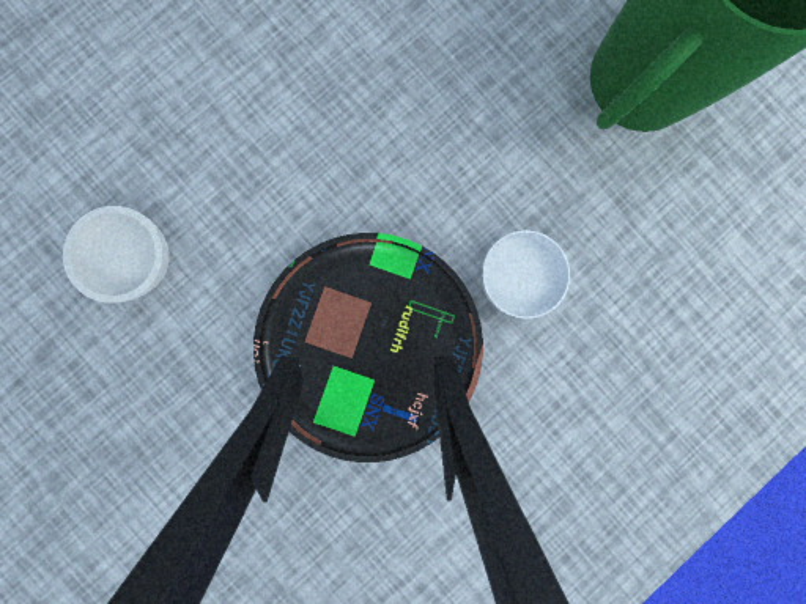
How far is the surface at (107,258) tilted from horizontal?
~0°
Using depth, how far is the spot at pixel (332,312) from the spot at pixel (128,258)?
~13.1 centimetres
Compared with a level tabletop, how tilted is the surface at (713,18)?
~90°
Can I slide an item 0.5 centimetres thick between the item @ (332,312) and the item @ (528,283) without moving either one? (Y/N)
Y
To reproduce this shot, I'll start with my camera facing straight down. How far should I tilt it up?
~2°
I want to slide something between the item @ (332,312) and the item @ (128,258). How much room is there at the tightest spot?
~6.4 centimetres
